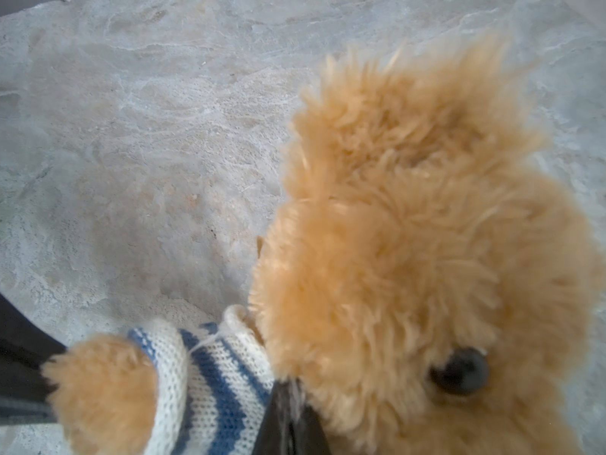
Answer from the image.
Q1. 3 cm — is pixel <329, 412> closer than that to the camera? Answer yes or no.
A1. no

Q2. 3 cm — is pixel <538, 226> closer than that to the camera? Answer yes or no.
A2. no

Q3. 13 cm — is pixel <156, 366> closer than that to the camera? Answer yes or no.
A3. yes

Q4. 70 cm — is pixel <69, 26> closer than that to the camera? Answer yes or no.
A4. yes

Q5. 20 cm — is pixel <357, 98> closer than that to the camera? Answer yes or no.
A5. yes

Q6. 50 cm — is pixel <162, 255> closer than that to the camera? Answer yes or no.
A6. yes

